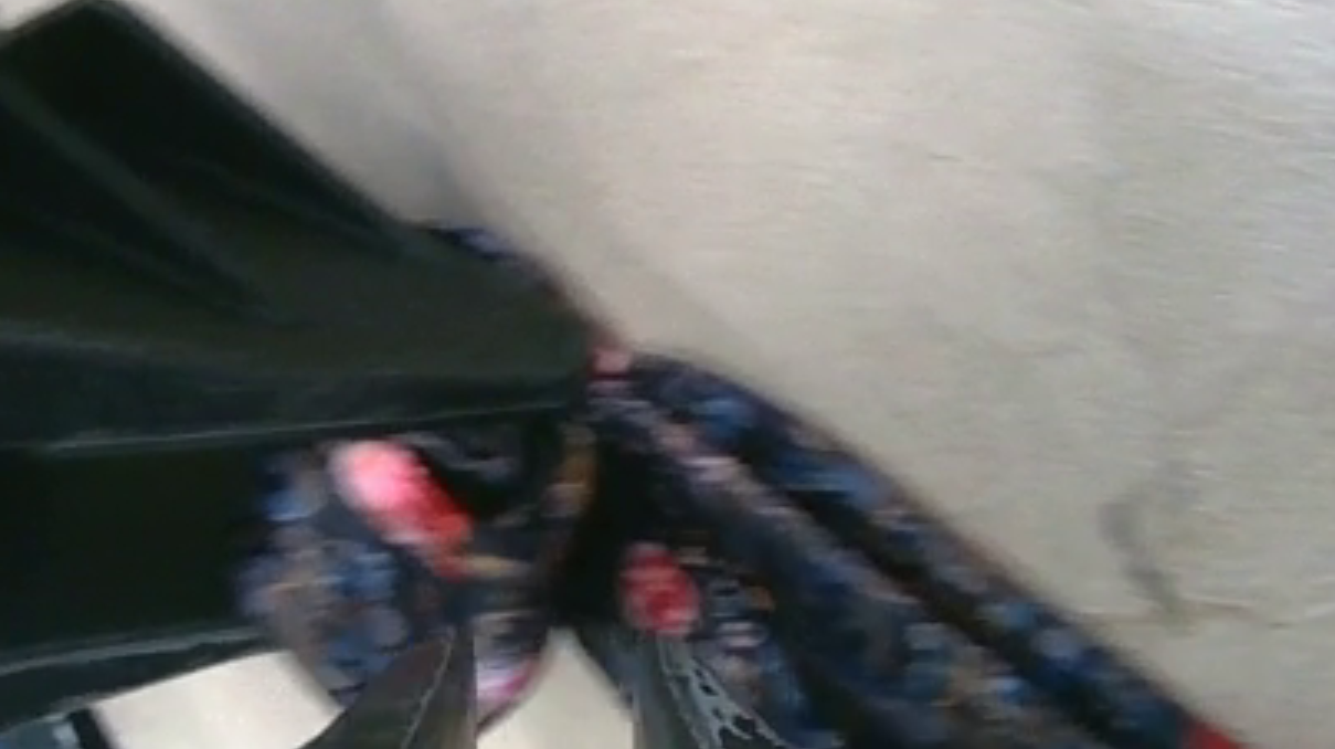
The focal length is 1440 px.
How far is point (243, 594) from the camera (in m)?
0.176
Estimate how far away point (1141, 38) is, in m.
0.122
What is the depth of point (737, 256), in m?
0.165
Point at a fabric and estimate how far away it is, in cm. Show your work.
Position in the image: (760, 551)
Opposite edges: (272, 471), (1171, 697)
Apparent span = sqrt((1171 - 272)^2 + (697 - 471)^2) = 927 px
Physical span: about 9.9 cm
Depth = focal length * physical span / apparent span = 1440 * 9.9 / 927 = 15.4 cm
